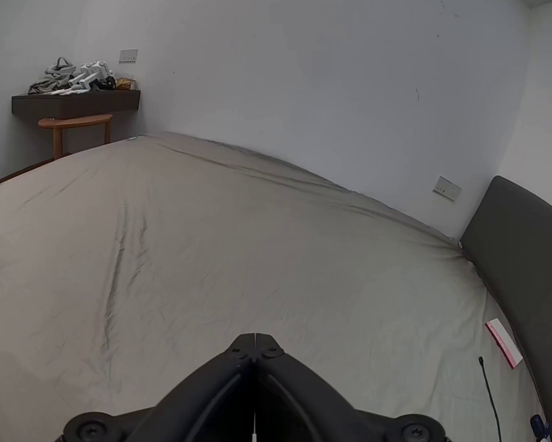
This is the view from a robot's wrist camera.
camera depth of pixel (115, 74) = 48.3 inches
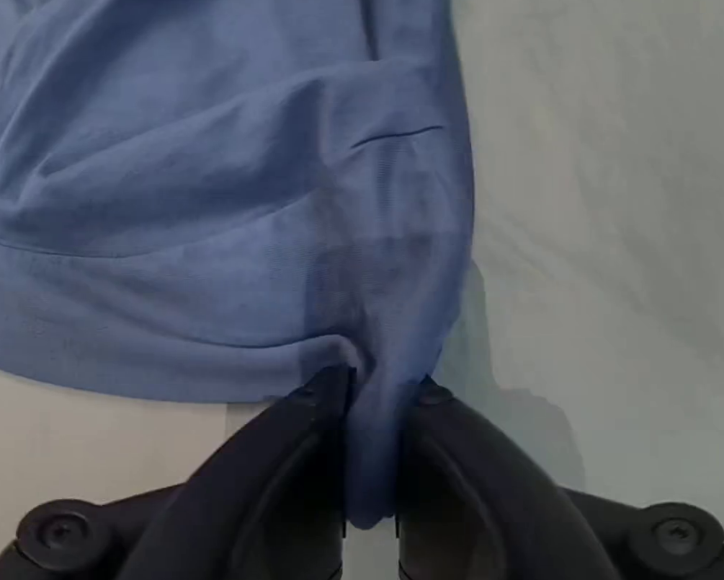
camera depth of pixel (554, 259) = 5.3 inches
